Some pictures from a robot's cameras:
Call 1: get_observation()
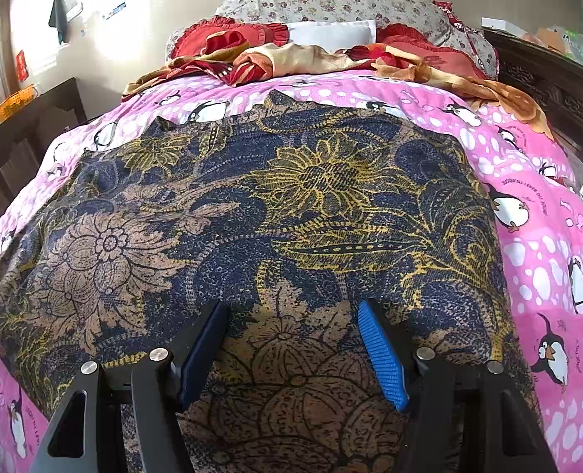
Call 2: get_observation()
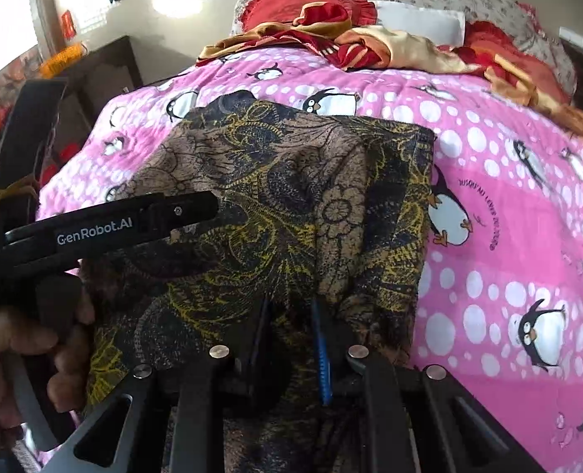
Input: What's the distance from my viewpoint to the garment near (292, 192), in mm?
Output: 146
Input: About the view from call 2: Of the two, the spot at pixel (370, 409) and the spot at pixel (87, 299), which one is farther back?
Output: spot at pixel (87, 299)
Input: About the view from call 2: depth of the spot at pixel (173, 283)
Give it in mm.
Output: 125
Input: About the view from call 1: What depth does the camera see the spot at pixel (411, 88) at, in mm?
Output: 250
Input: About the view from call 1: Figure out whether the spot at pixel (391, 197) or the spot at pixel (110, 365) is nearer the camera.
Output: spot at pixel (110, 365)
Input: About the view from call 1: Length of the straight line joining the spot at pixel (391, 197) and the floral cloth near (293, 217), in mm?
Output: 60
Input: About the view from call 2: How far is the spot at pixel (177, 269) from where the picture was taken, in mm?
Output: 131
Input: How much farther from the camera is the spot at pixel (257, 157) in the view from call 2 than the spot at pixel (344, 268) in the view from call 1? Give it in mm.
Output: 51
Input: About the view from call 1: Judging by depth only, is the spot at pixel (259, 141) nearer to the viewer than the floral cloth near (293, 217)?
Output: No
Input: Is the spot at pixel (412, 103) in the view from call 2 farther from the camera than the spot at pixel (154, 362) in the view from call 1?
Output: Yes
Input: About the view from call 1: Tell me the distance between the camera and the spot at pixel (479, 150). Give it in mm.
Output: 196
